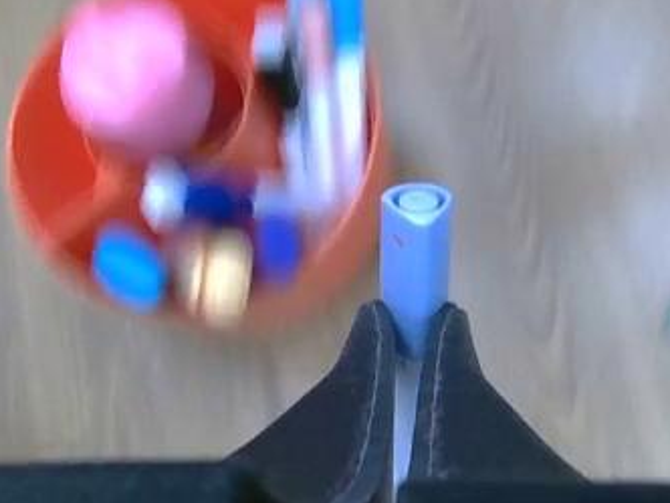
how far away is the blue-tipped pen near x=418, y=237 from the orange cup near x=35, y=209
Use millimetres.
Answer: Approximately 246 mm
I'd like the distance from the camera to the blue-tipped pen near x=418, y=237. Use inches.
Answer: Approximately 5.1 in
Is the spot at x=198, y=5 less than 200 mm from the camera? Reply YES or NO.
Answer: NO
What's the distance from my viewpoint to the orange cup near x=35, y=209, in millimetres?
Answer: Approximately 336 mm
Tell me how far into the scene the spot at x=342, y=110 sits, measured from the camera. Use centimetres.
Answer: Approximately 31.2 cm
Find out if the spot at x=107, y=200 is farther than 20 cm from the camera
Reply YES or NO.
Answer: YES
